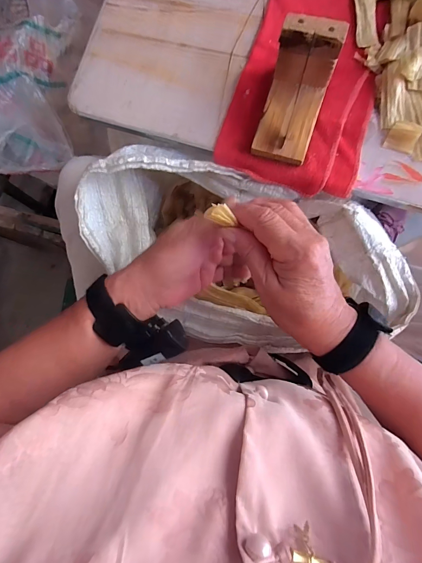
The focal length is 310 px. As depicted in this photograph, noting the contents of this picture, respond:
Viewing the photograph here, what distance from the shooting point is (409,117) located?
0.348 meters

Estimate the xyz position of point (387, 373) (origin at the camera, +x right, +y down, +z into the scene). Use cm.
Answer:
(13.9, 7.3, 24.7)

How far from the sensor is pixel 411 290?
35.5cm

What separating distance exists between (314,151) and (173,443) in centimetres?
33.3

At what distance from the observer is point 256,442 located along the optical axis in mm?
191

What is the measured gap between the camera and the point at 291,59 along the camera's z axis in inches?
12.62

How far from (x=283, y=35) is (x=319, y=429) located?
0.350 m

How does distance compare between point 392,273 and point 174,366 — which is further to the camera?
point 392,273

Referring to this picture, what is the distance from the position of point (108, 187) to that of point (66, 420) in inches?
11.89

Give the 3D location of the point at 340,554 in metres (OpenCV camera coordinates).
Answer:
(0.067, 0.141, 0.162)

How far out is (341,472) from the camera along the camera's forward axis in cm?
19.6

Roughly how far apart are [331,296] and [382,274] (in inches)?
5.64

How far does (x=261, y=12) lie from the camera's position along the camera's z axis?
0.384m

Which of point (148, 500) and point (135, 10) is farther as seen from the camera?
point (135, 10)

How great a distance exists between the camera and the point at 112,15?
1.332 feet

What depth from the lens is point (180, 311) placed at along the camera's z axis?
14.87 inches

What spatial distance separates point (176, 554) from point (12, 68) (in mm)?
668

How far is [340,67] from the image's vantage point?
0.365 m

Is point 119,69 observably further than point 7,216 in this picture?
No

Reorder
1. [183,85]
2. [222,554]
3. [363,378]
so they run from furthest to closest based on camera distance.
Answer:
[183,85] → [363,378] → [222,554]

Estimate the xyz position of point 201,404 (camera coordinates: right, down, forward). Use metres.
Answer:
(-0.006, 0.081, 0.205)

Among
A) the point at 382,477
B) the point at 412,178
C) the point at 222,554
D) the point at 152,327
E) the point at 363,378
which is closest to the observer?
the point at 222,554

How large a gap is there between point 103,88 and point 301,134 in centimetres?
25.9
